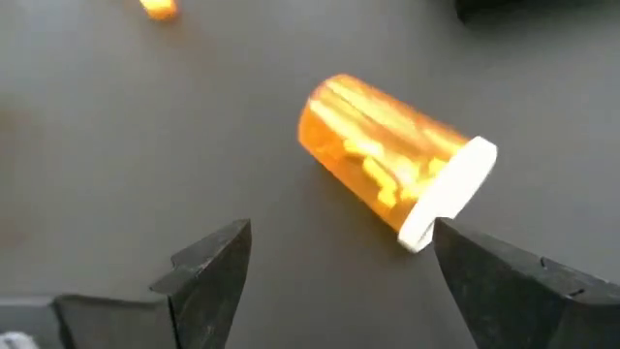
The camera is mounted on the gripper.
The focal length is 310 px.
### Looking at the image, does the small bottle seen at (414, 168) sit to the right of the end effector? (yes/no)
yes

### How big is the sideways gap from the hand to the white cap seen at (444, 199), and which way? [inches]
right by 1.5 in

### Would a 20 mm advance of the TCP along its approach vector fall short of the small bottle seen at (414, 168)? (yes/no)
no

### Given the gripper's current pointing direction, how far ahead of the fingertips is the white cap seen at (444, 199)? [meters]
0.006 m

